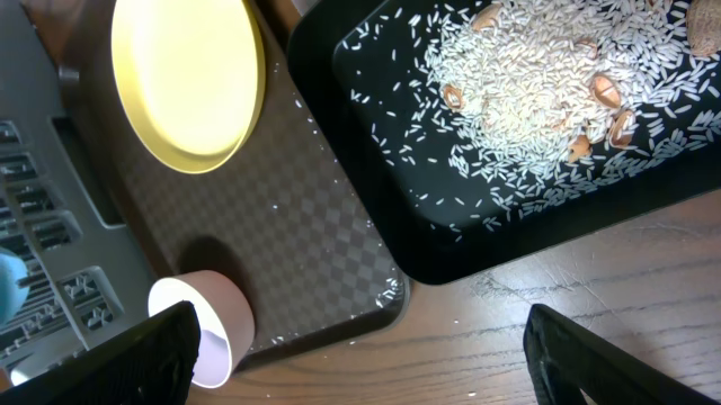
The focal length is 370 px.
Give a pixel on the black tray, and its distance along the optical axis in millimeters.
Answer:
(451,248), 253 millimeters

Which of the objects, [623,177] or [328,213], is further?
[328,213]

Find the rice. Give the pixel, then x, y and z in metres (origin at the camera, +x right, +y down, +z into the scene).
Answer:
[541, 79], at (0.102, -0.067, 0.200)

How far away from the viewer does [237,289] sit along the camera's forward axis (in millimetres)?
369

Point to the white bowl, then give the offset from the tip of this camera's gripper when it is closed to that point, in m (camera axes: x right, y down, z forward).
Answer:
[231,313], offset (-0.118, 0.071, 0.248)

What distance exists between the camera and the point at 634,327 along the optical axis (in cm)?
21.6

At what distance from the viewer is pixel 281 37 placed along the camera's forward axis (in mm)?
278

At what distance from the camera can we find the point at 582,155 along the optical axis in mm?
202

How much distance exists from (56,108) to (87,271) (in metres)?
0.20

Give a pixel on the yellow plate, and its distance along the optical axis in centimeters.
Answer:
(186,79), 33.3 centimeters

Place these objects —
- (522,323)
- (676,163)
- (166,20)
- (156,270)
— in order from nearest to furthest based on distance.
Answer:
(676,163) → (522,323) → (166,20) → (156,270)

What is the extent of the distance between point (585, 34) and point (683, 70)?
1.86 inches

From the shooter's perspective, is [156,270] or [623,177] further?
[156,270]

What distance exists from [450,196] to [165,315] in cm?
19.4

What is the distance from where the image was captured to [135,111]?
0.36 meters

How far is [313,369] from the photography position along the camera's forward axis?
35.7cm

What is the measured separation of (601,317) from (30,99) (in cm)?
58.5

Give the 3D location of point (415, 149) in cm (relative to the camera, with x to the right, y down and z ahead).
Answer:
(4.0, -3.5, 25.0)

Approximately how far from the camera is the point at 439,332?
0.28 meters

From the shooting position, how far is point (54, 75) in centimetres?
43.8

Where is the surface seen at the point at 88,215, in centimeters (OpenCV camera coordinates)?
(-30.1, 1.6, 40.6)
